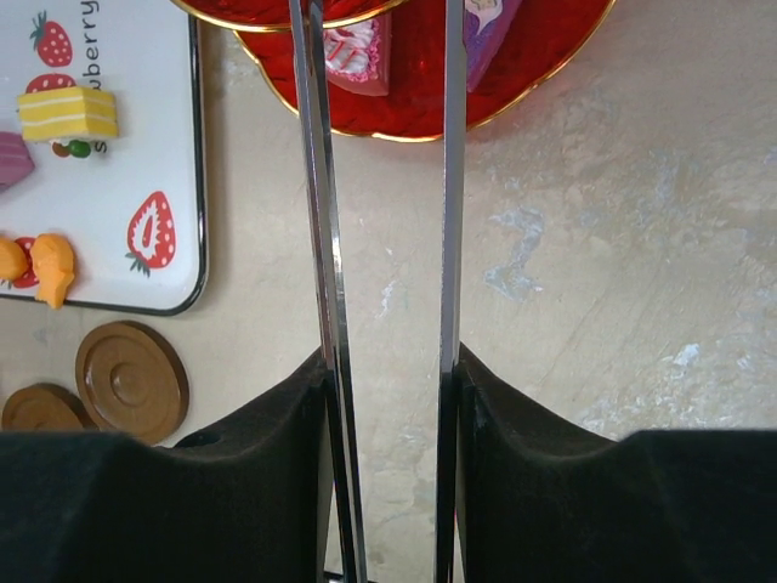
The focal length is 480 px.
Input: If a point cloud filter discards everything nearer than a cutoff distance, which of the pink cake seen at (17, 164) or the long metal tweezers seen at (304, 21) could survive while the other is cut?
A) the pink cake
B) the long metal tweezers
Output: A) the pink cake
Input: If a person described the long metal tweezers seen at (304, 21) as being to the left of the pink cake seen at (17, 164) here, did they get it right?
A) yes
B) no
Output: B) no
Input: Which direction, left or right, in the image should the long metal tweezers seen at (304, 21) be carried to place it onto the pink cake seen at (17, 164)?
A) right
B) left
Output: B) left
